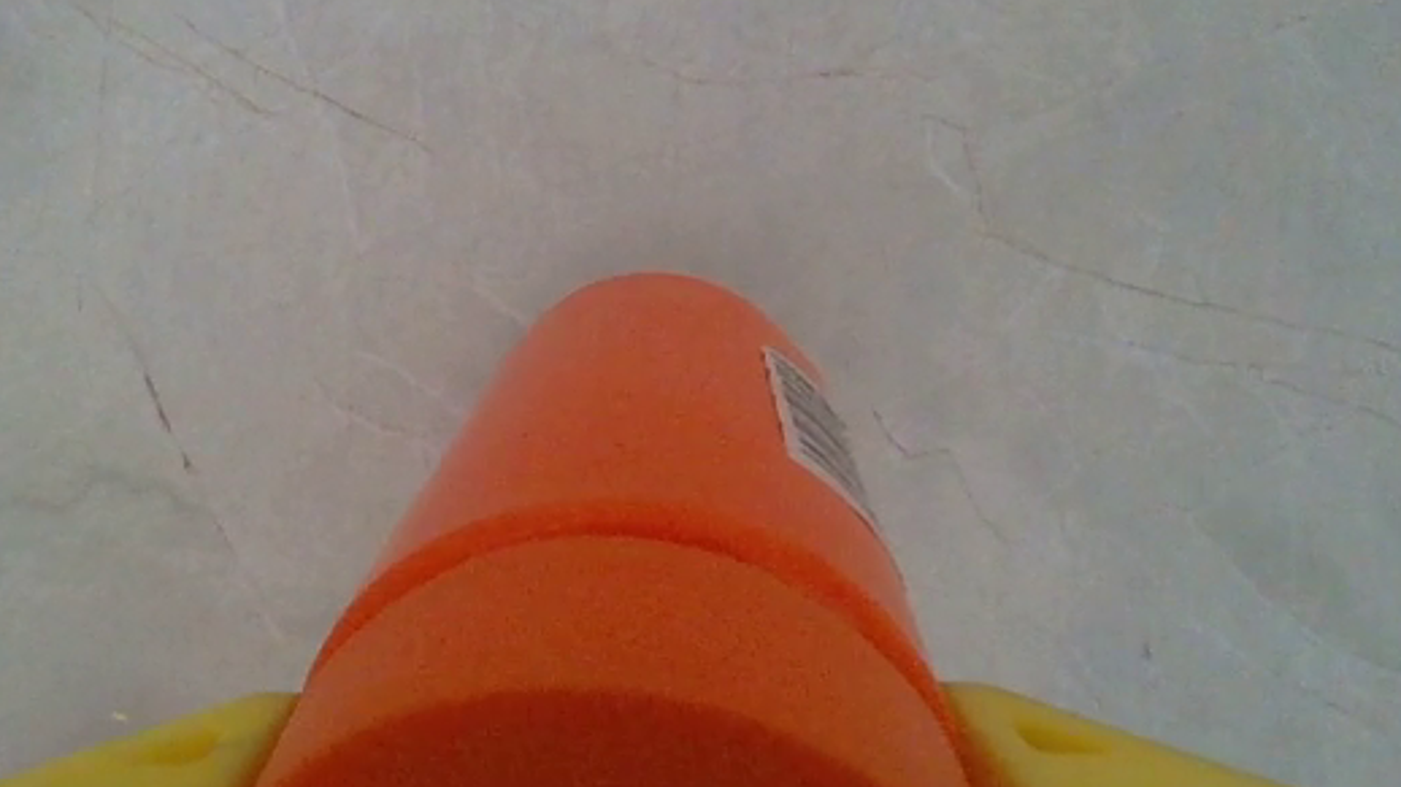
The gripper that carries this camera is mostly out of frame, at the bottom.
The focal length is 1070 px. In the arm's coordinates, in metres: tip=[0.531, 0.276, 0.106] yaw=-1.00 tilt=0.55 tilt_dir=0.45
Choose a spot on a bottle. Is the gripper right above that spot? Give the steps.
Bottle: pixel (653, 482)
Spot straight below the gripper: (575, 750)
Error right in the image ≈ 0.005 m
Error up in the image ≈ 0.023 m
Image right, in the arm's axes = (cos(yaw), sin(yaw)) = (cos(-1.00), sin(-1.00)) = (0.540, -0.841)
Image up, in the arm's axes = (-sin(yaw), cos(yaw)) = (0.841, 0.540)
Move = error right * image right + error up * image up = 0.005 * (0.540, -0.841) + 0.023 * (0.841, 0.540) = (0.022, 0.008) m
Target = tip + move = (0.531, 0.276) + (0.022, 0.008) = (0.553, 0.284) m
Distance to move = sqrt(0.022^2 + 0.008^2) = 0.023 m
Lined up (within 0.02 m)? 0.023 >= 0.02, so no
